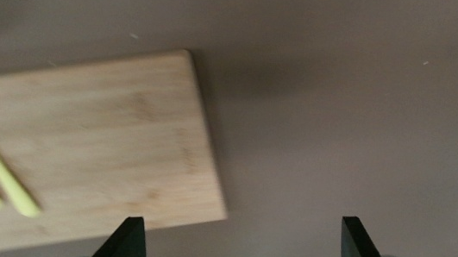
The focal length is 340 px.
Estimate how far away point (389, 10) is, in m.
0.34
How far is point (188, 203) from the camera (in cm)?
42.4
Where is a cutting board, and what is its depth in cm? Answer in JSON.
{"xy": [103, 141], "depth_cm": 36.7}
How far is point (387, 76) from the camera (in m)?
0.37
